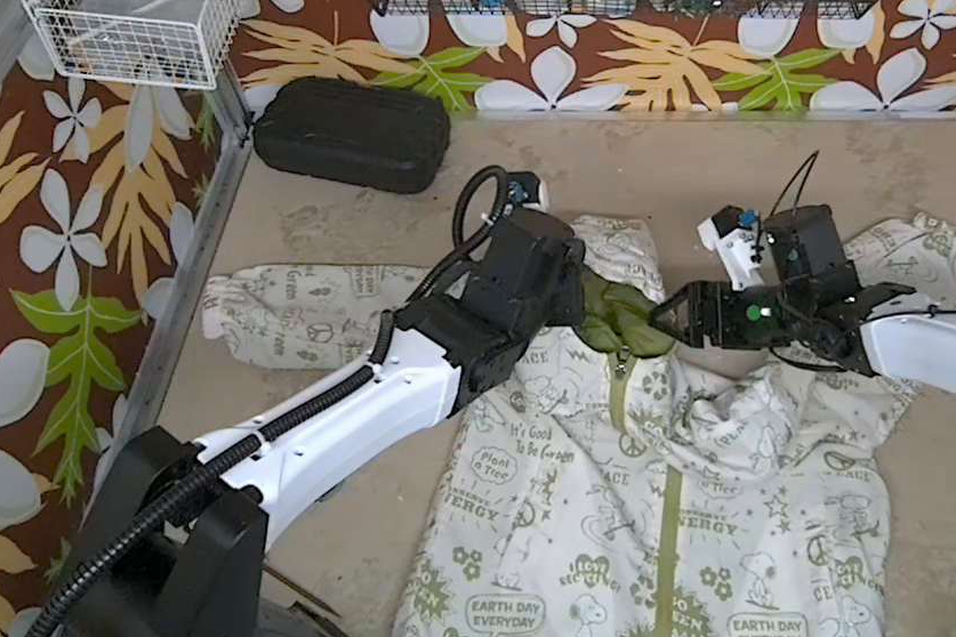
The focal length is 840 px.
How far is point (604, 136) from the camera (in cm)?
121.8
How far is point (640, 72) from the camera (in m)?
1.226
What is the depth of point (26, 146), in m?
0.800
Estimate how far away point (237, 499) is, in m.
0.440
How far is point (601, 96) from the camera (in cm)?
125.4
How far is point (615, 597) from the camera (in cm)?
81.3
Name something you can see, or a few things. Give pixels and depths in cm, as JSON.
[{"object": "black zippered case", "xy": [323, 129], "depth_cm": 114.4}]
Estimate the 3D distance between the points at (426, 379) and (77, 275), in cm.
54.2
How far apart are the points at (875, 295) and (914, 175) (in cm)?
50.5
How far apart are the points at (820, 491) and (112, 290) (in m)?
0.827
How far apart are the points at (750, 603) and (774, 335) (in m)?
0.260
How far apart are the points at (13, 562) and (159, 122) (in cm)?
52.2
